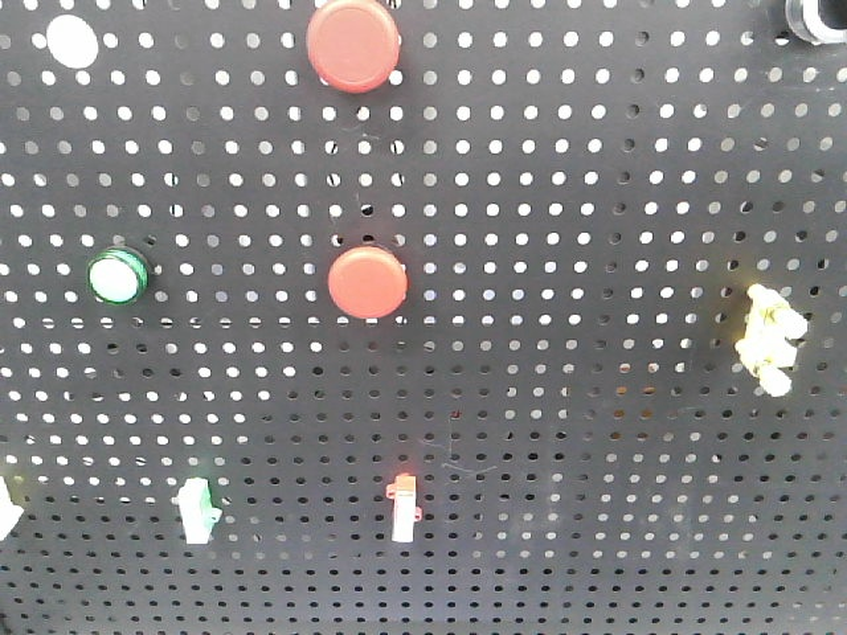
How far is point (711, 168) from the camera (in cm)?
32.0
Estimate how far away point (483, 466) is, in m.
0.400
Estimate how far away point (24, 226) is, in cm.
32.9
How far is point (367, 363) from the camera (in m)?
0.366
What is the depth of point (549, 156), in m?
0.316
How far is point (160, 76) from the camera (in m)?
0.299
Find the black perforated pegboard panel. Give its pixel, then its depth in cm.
(318, 316), 35.3 cm
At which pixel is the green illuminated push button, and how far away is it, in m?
(115, 277), 0.329 m
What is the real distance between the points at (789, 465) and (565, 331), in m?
0.174
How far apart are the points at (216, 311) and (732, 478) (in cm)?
32.5
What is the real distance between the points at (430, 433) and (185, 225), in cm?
17.9
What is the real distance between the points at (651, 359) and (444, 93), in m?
0.187
